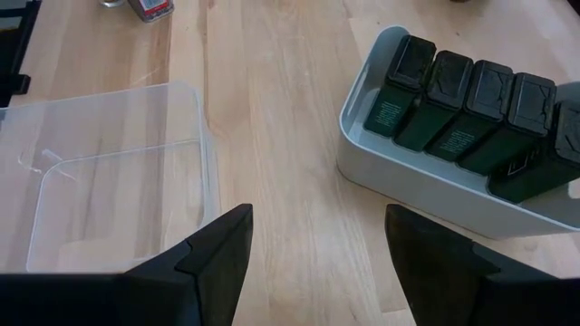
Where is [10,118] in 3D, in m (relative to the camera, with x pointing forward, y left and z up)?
(0.330, 0.320, 0.052)

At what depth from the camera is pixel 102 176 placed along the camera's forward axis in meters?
0.299

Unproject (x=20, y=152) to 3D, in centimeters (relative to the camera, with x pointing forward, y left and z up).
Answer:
(31.2, 29.2, 1.2)

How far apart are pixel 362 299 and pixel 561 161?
0.183 m

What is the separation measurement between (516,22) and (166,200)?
0.483 metres

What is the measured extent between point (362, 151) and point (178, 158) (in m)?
0.192

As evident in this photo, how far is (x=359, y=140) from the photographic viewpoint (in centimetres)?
31.0

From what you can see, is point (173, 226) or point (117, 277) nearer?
point (117, 277)

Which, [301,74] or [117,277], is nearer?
[117,277]

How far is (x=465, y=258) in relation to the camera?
2.56 inches

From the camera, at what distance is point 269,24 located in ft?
1.265

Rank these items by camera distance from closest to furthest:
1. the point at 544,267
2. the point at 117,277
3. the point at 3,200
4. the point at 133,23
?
1. the point at 117,277
2. the point at 544,267
3. the point at 3,200
4. the point at 133,23

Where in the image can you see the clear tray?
(108,172)

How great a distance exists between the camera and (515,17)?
0.385 m

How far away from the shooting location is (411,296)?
8.6 centimetres

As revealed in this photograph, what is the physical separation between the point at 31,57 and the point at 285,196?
14.68 inches

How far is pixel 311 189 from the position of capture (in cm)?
29.0

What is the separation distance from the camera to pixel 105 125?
32.5 centimetres
